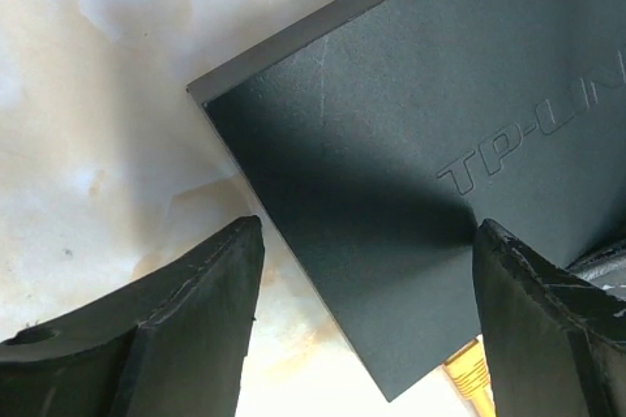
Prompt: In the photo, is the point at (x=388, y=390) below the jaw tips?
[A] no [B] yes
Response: B

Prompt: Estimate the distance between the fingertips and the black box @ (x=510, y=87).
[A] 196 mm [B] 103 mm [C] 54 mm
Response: C

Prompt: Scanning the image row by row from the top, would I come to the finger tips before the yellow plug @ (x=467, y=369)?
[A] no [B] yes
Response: B

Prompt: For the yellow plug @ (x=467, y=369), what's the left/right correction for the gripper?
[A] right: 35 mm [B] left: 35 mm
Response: A

